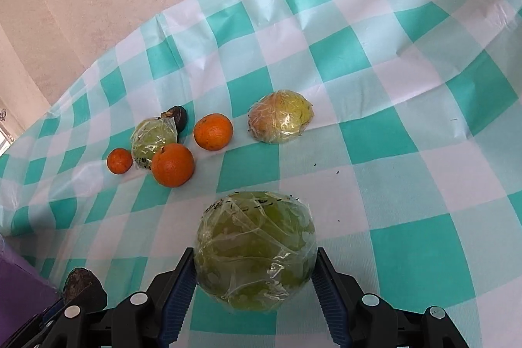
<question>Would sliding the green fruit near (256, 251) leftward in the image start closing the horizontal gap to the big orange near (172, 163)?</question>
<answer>yes</answer>
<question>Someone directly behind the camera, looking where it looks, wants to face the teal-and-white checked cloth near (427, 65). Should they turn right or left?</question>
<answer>right</answer>
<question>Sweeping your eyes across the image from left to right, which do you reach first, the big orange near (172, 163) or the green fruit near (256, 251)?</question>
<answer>the big orange</answer>
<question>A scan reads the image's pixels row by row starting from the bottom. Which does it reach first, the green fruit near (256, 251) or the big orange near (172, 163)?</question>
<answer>the green fruit</answer>
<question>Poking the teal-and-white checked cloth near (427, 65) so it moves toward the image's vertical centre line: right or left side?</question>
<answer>right</answer>
